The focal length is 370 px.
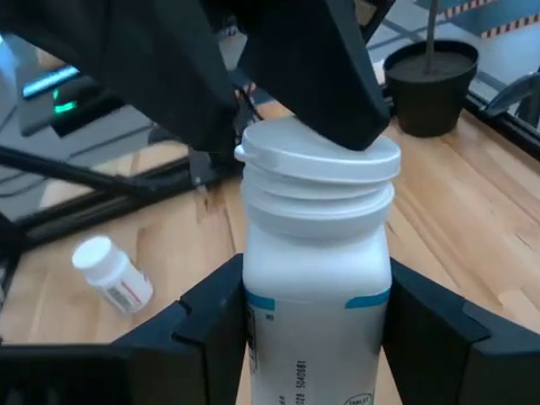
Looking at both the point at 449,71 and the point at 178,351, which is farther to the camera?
the point at 449,71

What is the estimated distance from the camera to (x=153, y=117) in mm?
71

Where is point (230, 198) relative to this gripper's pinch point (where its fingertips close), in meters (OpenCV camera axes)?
(-0.071, -0.025, 0.433)

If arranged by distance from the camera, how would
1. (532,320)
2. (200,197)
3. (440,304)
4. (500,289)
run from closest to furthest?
1. (440,304)
2. (532,320)
3. (500,289)
4. (200,197)

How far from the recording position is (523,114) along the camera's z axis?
20.22 inches

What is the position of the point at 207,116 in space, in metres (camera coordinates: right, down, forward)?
(-0.010, -0.014, 0.061)

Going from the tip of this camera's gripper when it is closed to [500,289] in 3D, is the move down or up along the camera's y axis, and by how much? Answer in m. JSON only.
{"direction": "down", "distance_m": 0.063}

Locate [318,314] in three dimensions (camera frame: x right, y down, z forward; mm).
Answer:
(11, 24, 79)

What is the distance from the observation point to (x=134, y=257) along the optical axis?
0.51 meters

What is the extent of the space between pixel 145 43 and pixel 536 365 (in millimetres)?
78

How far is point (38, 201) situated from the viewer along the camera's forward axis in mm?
656

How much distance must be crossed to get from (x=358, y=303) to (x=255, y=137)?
1.70 inches

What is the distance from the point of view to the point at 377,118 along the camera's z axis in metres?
0.08

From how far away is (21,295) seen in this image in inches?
20.21

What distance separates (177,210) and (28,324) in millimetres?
237

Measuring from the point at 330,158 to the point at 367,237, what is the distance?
2.0 centimetres

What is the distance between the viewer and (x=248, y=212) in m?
0.08

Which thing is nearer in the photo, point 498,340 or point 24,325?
point 498,340

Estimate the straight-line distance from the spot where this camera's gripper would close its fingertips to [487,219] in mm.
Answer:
367

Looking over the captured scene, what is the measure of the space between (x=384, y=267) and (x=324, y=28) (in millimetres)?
62

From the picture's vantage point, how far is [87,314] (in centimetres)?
45.7

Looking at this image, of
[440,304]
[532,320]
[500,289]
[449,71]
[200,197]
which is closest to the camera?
[440,304]

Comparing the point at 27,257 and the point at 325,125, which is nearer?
the point at 325,125

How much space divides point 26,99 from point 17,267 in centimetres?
51.6

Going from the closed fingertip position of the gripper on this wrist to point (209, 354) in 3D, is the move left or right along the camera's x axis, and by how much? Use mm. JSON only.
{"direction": "left", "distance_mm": 23}

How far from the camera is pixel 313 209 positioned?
76 mm

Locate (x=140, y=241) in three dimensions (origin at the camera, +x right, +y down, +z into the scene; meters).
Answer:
(-0.185, 0.055, 0.528)
